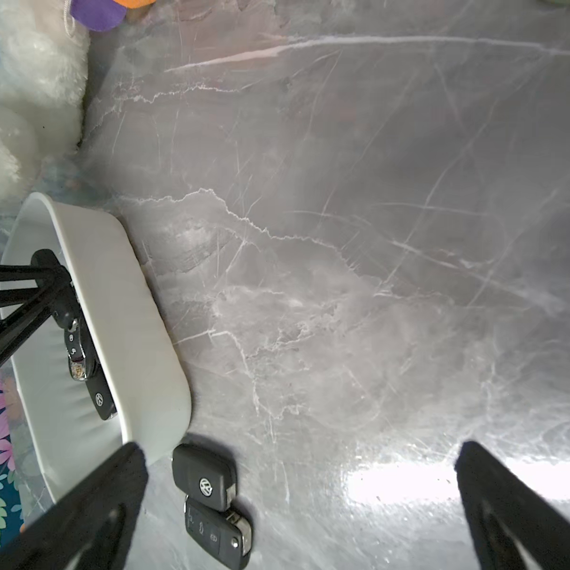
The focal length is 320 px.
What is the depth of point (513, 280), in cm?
14.6
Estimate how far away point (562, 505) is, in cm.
13.9
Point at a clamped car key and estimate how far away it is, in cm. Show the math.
Position in the image: (222, 531)
Opposite edges: (203, 548), (233, 509)
Apparent size = √((233 − 203)² + (548 − 509)²) = 49 px
True size ≈ 3.7 cm
Depth = focal length × true size / apparent size = 320 × 3.7 / 49 = 24.2 cm
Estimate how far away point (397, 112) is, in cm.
17.0
